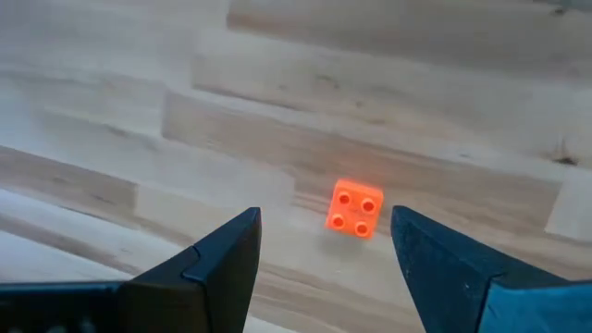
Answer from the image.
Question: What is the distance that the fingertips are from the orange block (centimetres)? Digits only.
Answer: 9.5

